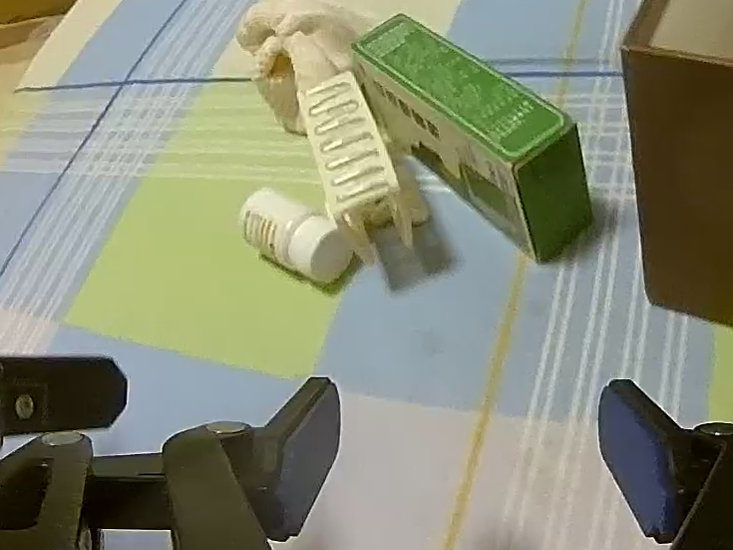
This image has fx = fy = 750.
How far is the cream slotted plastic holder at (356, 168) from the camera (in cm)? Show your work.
True size ~ 2.9 cm
Edge pixels: (319, 177), (390, 157)
Size in pixels = sqrt((390 - 319)**2 + (177 - 157)**2) = 74 px
Distance = focal length * true size / size in pixels = 750 * 2.9 / 74 = 29.4 cm
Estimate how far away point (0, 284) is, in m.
0.35
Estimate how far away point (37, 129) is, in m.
0.44
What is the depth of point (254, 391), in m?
0.28
